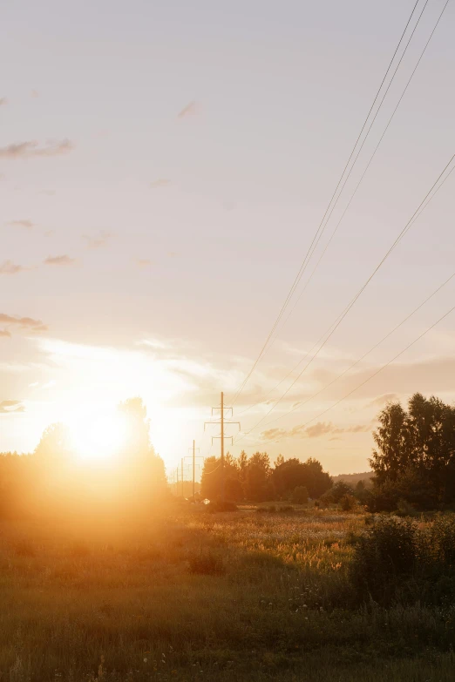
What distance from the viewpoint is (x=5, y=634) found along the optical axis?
13.2 meters

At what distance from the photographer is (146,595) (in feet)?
56.9

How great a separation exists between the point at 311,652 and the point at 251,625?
180 cm

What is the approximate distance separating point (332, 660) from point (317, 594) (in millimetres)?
4732

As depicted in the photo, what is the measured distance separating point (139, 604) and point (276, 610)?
331cm

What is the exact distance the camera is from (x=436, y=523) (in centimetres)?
1920

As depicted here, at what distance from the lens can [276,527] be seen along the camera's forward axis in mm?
44500

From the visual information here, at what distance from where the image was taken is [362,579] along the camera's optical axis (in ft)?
55.4

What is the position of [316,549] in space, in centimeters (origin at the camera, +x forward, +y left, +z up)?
(2886, -387, -903)

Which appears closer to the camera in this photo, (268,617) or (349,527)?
(268,617)

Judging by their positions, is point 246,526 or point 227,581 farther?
point 246,526

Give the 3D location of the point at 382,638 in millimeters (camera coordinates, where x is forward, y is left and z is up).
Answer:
(13273, -3084, -5924)

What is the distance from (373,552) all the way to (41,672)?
926cm

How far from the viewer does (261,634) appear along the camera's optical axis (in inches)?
528

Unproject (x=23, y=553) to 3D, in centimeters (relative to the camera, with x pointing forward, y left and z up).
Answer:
(2758, 843, -881)

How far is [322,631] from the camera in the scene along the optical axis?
13594 millimetres

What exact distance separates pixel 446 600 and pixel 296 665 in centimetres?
545

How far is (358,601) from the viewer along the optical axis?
16375 millimetres

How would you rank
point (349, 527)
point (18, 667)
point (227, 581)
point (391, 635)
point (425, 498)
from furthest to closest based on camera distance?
point (425, 498) > point (349, 527) > point (227, 581) > point (391, 635) > point (18, 667)

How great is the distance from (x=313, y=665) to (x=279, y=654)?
0.78 meters

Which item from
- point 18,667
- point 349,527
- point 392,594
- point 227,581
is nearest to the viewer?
point 18,667

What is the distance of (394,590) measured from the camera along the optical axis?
645 inches

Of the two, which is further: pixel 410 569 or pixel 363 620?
pixel 410 569
